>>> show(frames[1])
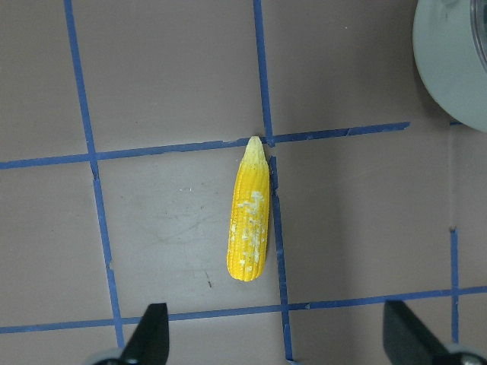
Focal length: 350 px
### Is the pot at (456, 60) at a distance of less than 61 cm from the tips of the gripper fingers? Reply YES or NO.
YES

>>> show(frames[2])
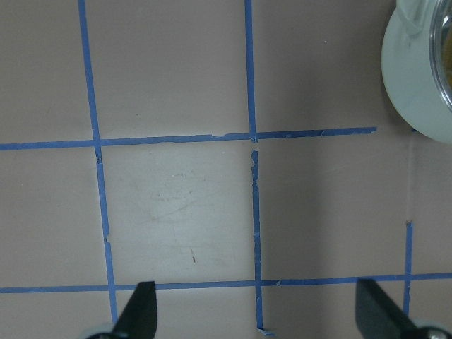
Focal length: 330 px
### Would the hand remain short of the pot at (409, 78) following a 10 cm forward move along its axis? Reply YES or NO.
YES

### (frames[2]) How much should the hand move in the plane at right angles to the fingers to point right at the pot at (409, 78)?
It needs 20.9 cm right and 14.4 cm up.

